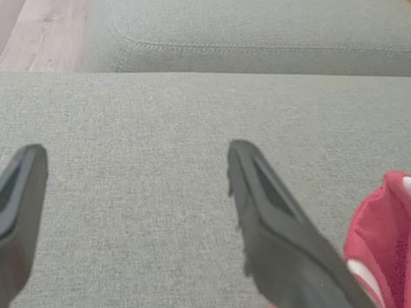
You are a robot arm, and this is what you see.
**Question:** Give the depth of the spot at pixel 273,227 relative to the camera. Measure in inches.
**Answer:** ~3.3 in

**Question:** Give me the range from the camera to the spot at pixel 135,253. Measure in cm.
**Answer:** ~26.0 cm

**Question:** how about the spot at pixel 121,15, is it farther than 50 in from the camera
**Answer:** no

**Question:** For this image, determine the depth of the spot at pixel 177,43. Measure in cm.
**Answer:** ~61.8 cm

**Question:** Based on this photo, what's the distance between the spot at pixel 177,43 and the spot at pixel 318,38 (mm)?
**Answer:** ~200 mm

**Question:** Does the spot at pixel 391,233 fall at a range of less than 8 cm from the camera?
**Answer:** no

